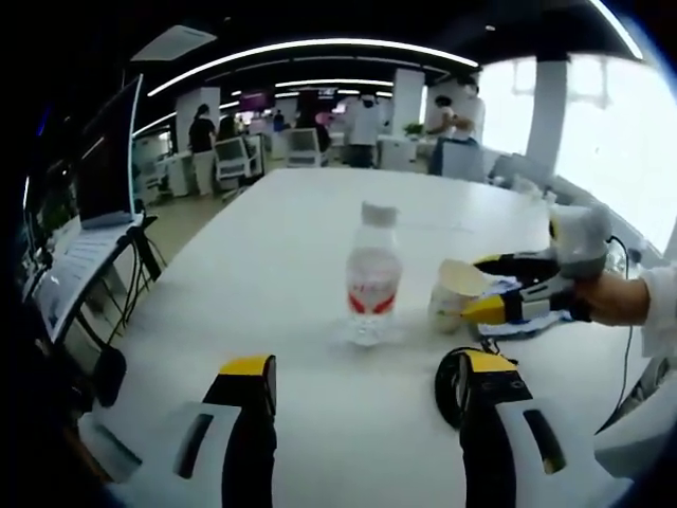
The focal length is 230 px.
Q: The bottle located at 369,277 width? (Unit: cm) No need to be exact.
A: Around 5 cm, I'd say.
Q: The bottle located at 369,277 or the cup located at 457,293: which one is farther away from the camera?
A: Probably the cup.
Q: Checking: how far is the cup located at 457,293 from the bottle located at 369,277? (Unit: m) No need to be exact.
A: I get 0.11 m.
